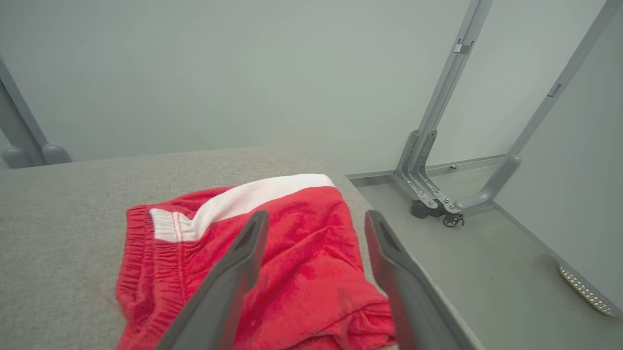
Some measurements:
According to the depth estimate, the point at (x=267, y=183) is 19.3 centimeters from the camera.
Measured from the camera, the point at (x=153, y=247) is 13.9 centimeters away.
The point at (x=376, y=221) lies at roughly 9.6 centimeters from the camera.
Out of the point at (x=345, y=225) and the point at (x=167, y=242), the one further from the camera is the point at (x=345, y=225).
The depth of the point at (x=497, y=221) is 79.9 centimeters.
